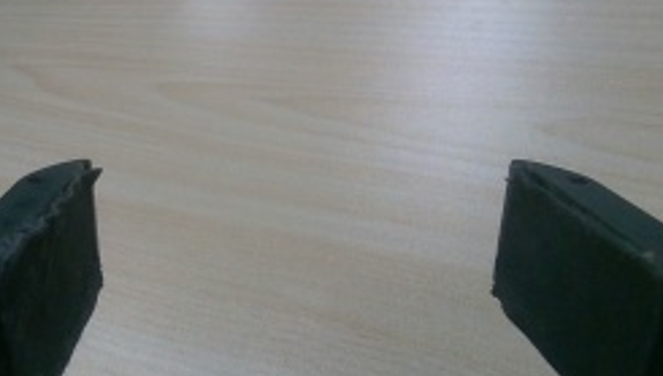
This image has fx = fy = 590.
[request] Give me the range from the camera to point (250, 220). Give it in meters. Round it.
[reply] 0.19m
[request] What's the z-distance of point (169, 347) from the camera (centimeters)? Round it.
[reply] 15cm
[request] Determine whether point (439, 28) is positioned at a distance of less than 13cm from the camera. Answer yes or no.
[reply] no
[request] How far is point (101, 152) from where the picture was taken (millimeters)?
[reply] 218mm
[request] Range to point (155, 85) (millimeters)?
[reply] 248mm
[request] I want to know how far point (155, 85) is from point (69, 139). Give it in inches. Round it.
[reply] 2in
